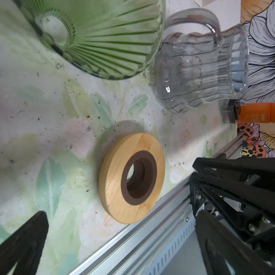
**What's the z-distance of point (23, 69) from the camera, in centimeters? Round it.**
Maybe 11 centimeters.

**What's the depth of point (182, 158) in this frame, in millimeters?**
The camera is 311 millimeters from point (182, 158).

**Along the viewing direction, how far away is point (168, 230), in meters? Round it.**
Point (168, 230) sits about 0.29 meters away.

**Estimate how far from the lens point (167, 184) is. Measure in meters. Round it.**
0.28 meters from the camera.

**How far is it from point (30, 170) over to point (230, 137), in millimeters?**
roughly 548 millimeters

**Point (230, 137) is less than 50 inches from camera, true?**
Yes

